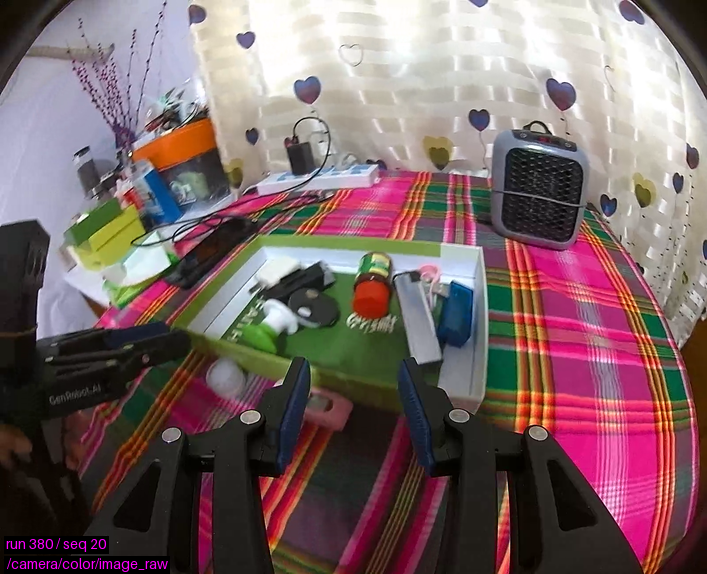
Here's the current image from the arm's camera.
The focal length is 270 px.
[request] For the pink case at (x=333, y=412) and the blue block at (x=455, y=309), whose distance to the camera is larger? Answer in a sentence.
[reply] From the camera's viewpoint, the farther of the pink case at (x=333, y=412) and the blue block at (x=455, y=309) is the blue block.
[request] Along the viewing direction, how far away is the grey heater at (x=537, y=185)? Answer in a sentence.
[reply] The distance from the camera to the grey heater at (x=537, y=185) comes out to 0.220 m.
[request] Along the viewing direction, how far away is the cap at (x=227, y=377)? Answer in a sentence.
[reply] The cap at (x=227, y=377) has a depth from the camera of 0.174 m.
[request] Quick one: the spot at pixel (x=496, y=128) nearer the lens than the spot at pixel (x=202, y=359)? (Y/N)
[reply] N
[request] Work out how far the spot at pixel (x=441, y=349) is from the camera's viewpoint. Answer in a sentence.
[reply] The depth of the spot at pixel (x=441, y=349) is 0.187 m.
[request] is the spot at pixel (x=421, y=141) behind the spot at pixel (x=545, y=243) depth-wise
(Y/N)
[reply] Y
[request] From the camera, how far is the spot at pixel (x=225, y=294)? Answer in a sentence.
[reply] From where the picture was taken, the spot at pixel (x=225, y=294) is about 0.258 m away.
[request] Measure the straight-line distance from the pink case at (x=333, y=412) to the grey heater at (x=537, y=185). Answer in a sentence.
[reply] The segment joining the pink case at (x=333, y=412) and the grey heater at (x=537, y=185) has a length of 0.286 m.
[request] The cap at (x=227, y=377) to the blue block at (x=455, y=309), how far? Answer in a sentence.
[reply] In the real scene, the cap at (x=227, y=377) and the blue block at (x=455, y=309) are separated by 0.173 m, point to point.
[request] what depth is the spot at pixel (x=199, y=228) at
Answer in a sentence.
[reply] Looking through the camera, the spot at pixel (x=199, y=228) is about 0.457 m away.
